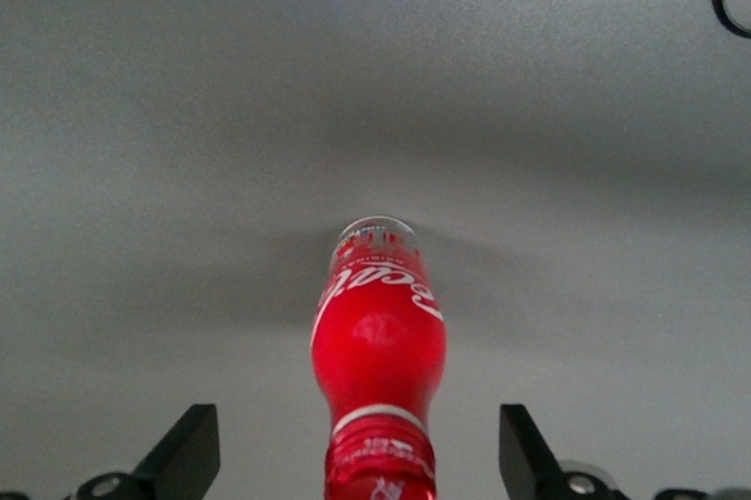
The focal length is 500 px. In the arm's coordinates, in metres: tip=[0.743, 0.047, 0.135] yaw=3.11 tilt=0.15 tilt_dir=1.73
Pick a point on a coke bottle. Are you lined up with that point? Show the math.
Coke bottle: pixel (379, 335)
Going straight down, the gripper lands at: (352, 415)
Gap right in the image ~ 0.009 m
Gap up in the image ~ 0.025 m
Image right, in the arm's axes = (cos(yaw), sin(yaw)) = (cos(3.11), sin(3.11)) = (-1.000, 0.032)
Image up, in the arm's axes = (-sin(yaw), cos(yaw)) = (-0.032, -1.000)
Move = gap right * image right + gap up * image up = 0.009 * (-1.000, 0.032) + 0.025 * (-0.032, -1.000) = (-0.010, -0.025) m
Target = tip + move = (0.743, 0.047) + (-0.010, -0.025) = (0.733, 0.022) m
Distance to move = sqrt((-0.010)**2 + (-0.025)**2) = 0.027 m
Lined up (within 0.02 m)? 0.027 >= 0.02, so no
